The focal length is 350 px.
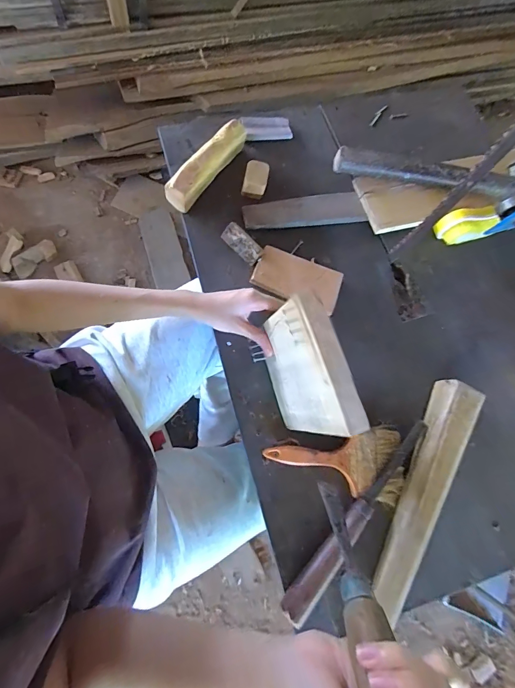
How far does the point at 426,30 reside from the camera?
1.346 metres

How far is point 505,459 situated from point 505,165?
49.4cm

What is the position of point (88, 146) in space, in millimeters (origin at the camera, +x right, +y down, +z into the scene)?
(-667, -780, 1196)

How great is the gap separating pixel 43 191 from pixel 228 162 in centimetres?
110.5

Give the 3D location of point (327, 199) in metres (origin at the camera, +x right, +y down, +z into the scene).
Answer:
(0.113, -0.256, 0.594)

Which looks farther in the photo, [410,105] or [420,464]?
[410,105]

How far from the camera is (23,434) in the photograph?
29.6 centimetres

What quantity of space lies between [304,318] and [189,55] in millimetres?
1308

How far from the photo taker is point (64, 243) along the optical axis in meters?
1.247

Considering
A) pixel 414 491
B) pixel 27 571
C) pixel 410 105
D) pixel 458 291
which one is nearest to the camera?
pixel 27 571

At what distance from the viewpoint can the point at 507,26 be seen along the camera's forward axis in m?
1.432

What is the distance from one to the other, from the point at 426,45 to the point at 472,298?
138.4 centimetres

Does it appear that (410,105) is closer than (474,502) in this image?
No

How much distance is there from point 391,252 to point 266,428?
1.171 ft

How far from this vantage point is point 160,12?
3.443 feet

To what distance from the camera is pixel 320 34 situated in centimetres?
125.4

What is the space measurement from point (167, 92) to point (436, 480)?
1427mm

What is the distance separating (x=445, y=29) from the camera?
137.8 centimetres

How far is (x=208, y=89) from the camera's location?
1.197m

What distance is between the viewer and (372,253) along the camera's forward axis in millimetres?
599

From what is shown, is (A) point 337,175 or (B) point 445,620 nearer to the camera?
(A) point 337,175

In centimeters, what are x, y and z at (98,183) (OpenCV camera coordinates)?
(-66.2, -67.2, 128.6)

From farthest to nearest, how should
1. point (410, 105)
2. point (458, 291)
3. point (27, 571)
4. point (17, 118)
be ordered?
1. point (17, 118)
2. point (410, 105)
3. point (458, 291)
4. point (27, 571)
